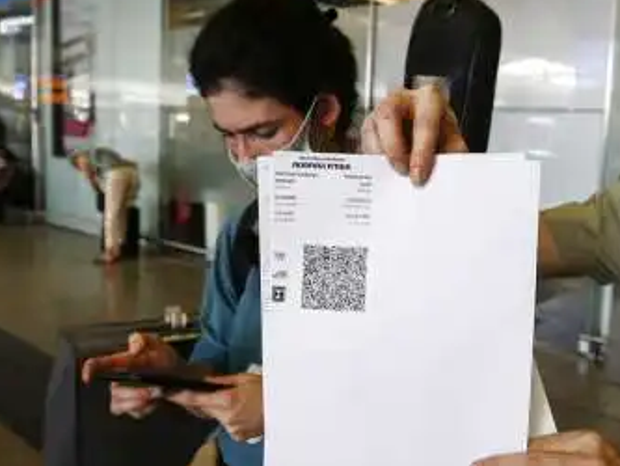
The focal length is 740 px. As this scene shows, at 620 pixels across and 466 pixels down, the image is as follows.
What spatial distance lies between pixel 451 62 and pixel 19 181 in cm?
1063

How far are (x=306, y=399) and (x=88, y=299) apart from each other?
5581 millimetres

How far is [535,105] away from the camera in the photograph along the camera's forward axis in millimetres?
5127

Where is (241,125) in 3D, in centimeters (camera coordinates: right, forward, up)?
(-12, 131, 19)

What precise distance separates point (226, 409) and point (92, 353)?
1.07 metres

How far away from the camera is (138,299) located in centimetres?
605

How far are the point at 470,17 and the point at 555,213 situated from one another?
0.47 m

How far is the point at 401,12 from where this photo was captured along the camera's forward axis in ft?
19.7

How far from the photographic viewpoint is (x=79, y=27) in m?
9.81

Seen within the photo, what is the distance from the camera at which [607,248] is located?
0.94m

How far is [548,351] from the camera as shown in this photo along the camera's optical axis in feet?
16.0

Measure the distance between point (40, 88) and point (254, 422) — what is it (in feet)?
34.0

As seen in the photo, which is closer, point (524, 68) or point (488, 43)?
point (488, 43)

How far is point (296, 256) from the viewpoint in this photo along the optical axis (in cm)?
71

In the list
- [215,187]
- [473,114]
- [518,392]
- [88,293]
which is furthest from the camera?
[215,187]

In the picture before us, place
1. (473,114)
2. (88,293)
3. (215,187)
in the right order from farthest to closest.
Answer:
(215,187), (88,293), (473,114)

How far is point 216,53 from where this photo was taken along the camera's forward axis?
1297 mm

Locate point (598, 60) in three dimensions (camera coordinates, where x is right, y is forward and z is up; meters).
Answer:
(1.94, 4.74, 1.16)

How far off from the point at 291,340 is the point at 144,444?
5.00 ft

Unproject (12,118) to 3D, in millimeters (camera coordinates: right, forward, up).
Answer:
(-4418, 11682, 1738)

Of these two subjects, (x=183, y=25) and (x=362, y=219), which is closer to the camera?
(x=362, y=219)

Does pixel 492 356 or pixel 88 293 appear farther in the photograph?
pixel 88 293

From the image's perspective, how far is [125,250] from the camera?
27.2 ft
